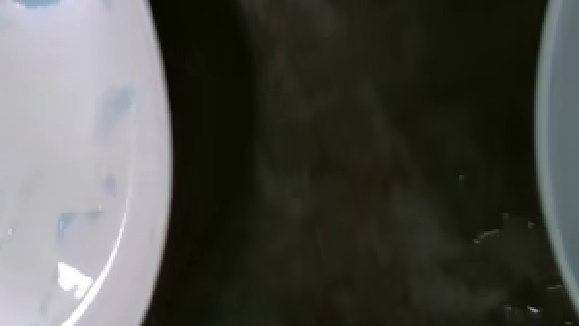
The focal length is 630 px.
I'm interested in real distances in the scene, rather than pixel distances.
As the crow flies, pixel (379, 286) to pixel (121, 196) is two inches.
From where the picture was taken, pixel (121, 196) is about five inches away.
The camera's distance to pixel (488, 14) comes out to five inches.
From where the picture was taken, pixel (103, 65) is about five inches away.
